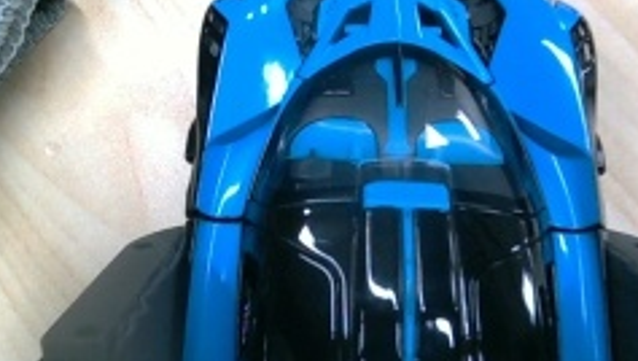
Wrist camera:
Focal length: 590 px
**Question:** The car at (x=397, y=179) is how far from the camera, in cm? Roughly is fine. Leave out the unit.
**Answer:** 8

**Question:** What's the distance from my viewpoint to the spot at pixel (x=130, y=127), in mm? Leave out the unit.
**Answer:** 126

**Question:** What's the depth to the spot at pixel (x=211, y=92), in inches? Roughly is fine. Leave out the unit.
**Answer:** 4

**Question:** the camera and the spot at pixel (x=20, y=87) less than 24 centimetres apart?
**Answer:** yes

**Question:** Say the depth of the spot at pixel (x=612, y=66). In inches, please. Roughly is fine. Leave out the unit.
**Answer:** 5

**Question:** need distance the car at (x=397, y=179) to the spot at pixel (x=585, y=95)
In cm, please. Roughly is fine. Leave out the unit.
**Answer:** 3

